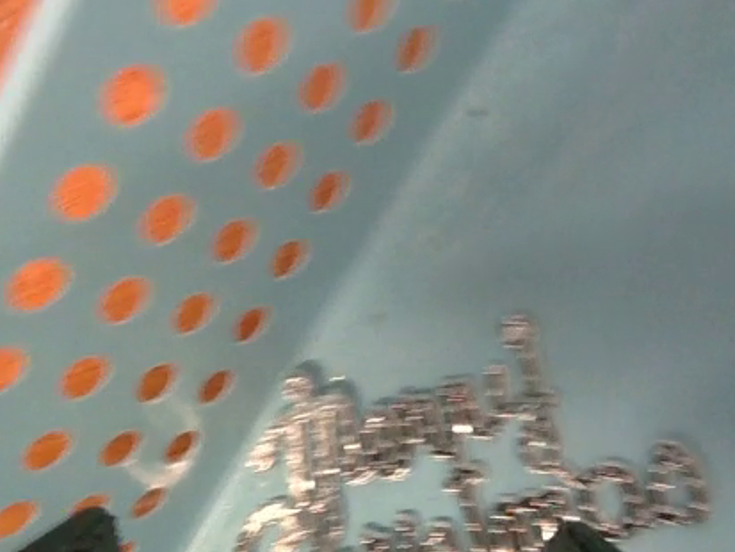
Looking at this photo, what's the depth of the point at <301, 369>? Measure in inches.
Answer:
6.0 inches
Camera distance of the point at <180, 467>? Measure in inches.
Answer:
5.6 inches
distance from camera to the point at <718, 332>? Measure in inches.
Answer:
4.6 inches
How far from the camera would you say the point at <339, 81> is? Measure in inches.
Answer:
4.6 inches
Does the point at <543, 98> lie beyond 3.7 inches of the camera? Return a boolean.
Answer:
True
